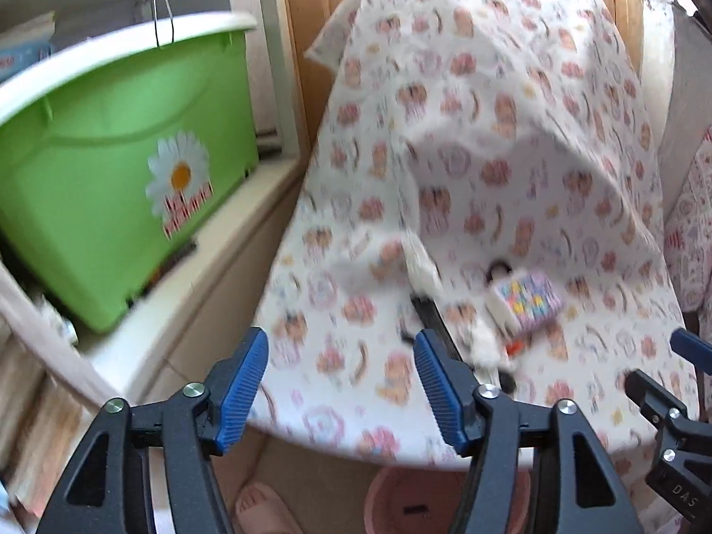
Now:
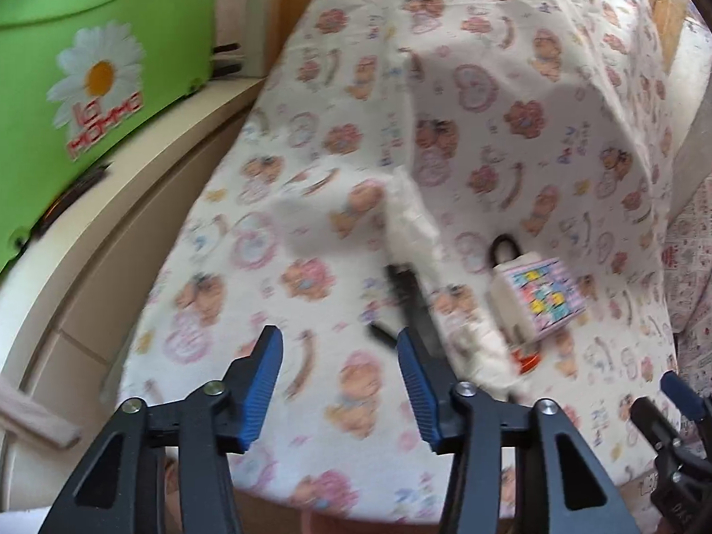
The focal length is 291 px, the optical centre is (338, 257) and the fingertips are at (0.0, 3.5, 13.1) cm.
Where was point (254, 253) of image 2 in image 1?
[322, 296]
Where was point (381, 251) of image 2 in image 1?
[407, 286]
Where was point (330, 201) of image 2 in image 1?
[368, 257]
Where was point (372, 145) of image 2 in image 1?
[392, 213]
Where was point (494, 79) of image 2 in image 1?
[467, 150]
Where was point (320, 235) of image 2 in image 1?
[364, 280]
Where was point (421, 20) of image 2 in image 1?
[411, 110]
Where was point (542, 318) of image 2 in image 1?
[523, 316]
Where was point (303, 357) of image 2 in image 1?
[360, 359]
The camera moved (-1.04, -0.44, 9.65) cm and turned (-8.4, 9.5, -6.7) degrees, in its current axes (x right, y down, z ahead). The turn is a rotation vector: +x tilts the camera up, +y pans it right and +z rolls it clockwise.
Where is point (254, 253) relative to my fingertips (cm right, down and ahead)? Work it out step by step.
Same point in image 1: (322, 296)
Lens distortion: too large to triangulate
Depth by eye ≈ 17.0 cm
Right of the camera = (x − centre x) × depth / focal length = (254 − 338) × 17.0 / 291 = -4.9 cm
Down from the camera = (y − centre y) × depth / focal length = (253 − 257) × 17.0 / 291 = -0.2 cm
Offset = (right, down, depth) − fingertips = (-4.9, -0.2, 17.0) − (0.0, 3.5, 13.1) = (-4.9, -3.7, 3.9) cm
Would the fingertips close on that exact spot? no
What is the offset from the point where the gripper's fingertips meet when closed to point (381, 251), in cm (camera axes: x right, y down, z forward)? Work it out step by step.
Same point in image 1: (407, 286)
Lens distortion: small
Without the rotation = (407, 286) rotated by (8.4, -9.5, 6.7) degrees = (356, 248)
Parallax in x = 356 − 381 = -25 px
Pixels from centre = 356 − 338 = 18 px
Depth = (focal length × move right − pixels from centre × move ahead) / parallax = (291 × (-1.04) − 18 × 9.65) / (-25) = (-302.64 − 173.7) / (-25) = -476.34 / (-25) = 19.1 cm
Right of the camera = (x − centre x) × depth / focal length = (381 − 338) × 19.1 / 291 = 2.8 cm
Down from the camera = (y − centre y) × depth / focal length = (251 − 257) × 19.1 / 291 = -0.4 cm
Offset = (right, down, depth) − fingertips = (2.8, -0.4, 19.1) − (0.0, 3.5, 13.1) = (2.8, -3.9, 6.0) cm
Would the fingertips close on that exact spot? no
